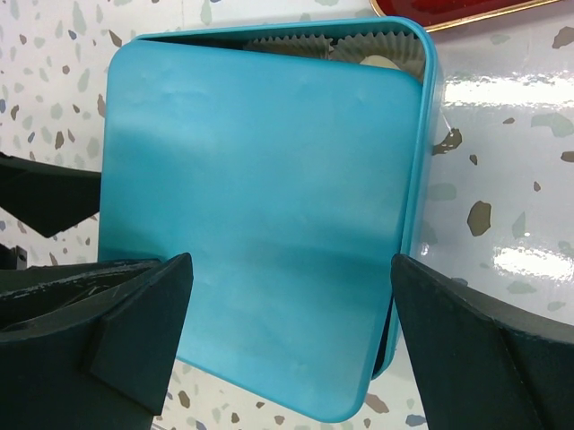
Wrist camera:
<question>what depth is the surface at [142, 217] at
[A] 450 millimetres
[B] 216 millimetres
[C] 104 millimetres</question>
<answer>B</answer>
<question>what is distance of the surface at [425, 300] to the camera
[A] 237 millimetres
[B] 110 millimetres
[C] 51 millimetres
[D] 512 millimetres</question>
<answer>B</answer>
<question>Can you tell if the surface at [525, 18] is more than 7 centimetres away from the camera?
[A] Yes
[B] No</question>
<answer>A</answer>
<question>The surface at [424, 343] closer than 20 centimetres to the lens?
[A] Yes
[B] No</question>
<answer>A</answer>
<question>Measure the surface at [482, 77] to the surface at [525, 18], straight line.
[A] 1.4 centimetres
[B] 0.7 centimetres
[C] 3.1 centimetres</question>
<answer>C</answer>
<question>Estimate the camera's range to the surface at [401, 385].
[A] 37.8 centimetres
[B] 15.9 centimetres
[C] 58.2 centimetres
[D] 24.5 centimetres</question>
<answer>D</answer>
